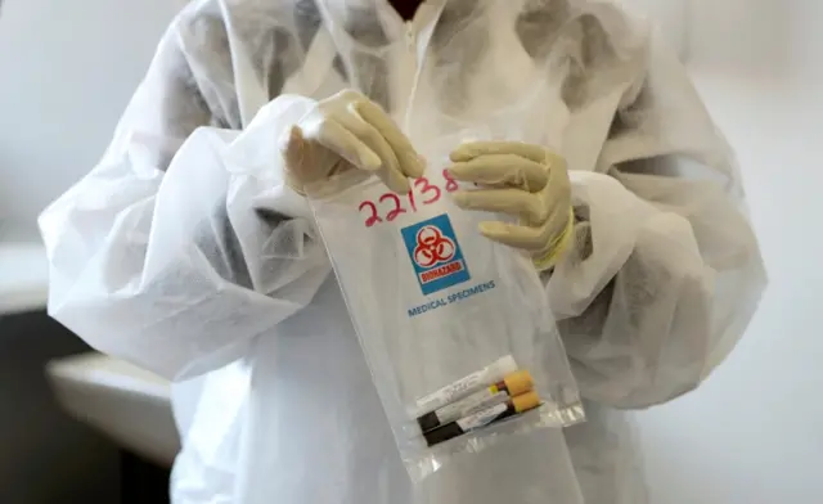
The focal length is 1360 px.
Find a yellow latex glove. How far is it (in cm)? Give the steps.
Location: (349, 144)
Edge pixels: (286, 139), (413, 149)
Apparent span = √((413 − 286)² + (149 − 139)²) = 127 px
True span ≈ 10.0 cm
Distance from the camera = focal length × true span / apparent span = 1360 × 10.0 / 127 = 107.1 cm
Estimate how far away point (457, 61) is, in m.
1.253
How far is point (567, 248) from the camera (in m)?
1.142
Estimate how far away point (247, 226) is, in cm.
113.1
